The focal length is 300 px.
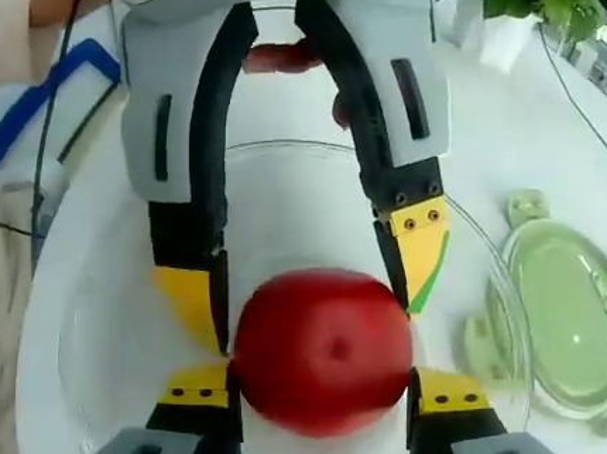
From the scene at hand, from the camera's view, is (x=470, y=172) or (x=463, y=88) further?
(x=463, y=88)

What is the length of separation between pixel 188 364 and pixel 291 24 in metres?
0.482

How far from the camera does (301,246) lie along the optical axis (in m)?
0.173

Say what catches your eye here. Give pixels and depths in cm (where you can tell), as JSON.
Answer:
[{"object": "red tomato", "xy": [321, 350], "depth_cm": 8.8}, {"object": "round white table", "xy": [575, 117], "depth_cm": 33.1}, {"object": "green-tinted lid", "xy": [566, 316], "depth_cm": 13.9}, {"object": "clear glass container", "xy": [291, 155]}]

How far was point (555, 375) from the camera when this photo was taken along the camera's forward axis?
117 mm

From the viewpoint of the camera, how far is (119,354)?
5.08 inches

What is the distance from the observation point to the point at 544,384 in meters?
0.115

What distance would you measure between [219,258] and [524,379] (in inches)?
6.81

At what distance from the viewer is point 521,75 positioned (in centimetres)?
40.2

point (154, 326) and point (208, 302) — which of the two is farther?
point (154, 326)

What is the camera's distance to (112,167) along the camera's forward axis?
0.211 m

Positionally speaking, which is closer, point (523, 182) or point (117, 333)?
point (117, 333)

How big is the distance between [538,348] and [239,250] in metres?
0.193

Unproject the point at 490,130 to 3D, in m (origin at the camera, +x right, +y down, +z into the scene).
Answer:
(0.195, -0.104, 0.260)

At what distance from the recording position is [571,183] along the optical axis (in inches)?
8.70

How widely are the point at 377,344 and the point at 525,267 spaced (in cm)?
14.6

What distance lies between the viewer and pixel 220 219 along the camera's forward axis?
0.100 metres

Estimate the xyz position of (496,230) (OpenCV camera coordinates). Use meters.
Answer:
(0.137, 0.003, 0.182)
